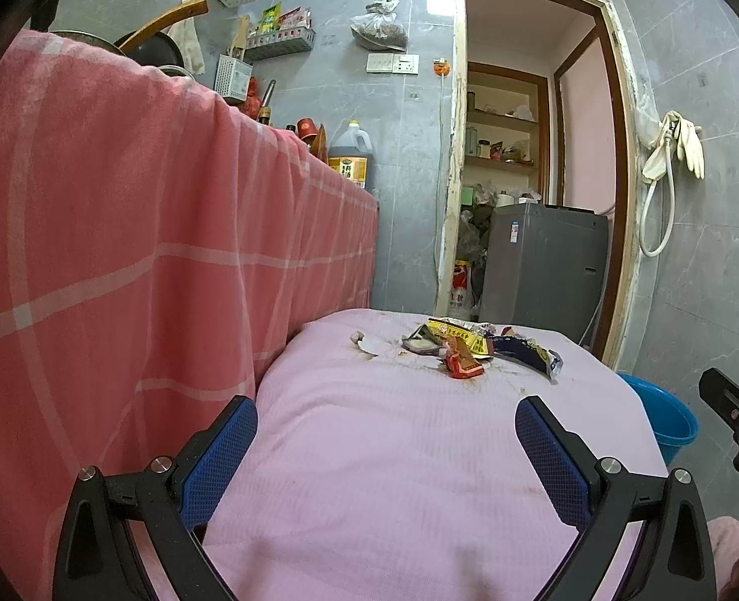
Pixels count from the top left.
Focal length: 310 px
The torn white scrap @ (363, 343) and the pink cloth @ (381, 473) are 21.1 cm apart.
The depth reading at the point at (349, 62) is 81.4 cm.
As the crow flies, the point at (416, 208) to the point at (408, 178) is 9.7 cm.
